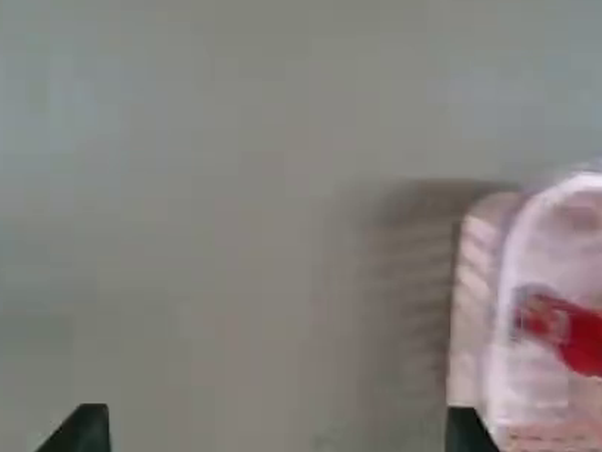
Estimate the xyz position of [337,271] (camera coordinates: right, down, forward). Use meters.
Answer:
(0.035, 0.043, 0.543)

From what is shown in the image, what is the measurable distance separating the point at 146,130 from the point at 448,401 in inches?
15.15

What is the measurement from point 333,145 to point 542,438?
34.8cm

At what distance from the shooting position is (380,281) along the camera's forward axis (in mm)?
544

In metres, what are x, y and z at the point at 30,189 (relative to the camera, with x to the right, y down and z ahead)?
(-0.251, -0.034, 0.533)

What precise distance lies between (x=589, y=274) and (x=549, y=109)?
0.160 meters

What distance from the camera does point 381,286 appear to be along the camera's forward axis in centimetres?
54.5

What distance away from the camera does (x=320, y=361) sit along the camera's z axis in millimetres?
553

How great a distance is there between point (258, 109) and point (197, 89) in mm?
58

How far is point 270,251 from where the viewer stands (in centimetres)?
54.0

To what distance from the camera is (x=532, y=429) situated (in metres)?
0.554

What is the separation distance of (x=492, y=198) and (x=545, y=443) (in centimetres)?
24.4

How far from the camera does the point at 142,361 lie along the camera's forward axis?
552 mm

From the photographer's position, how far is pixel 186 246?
0.539 m

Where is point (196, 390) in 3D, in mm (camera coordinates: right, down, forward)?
(-101, 160, 556)

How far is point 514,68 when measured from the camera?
1.700 feet

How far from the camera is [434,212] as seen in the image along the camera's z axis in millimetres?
535

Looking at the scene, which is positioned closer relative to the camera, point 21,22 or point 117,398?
point 21,22

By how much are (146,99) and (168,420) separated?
308 mm
